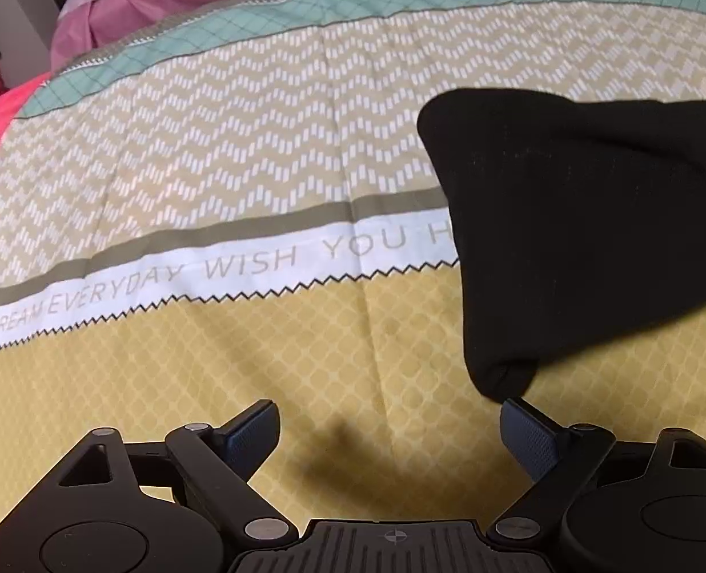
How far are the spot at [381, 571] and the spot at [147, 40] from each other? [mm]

approx. 638 millimetres

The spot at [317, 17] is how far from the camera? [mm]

approx. 425 millimetres

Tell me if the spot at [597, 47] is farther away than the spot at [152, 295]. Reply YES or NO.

YES

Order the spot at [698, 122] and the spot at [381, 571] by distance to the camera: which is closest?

the spot at [381, 571]

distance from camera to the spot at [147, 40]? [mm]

approx. 470 millimetres

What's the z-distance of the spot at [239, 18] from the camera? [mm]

approx. 439 millimetres

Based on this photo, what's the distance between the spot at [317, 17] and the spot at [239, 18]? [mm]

approx. 103 millimetres

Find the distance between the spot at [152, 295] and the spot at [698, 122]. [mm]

approx. 387 millimetres

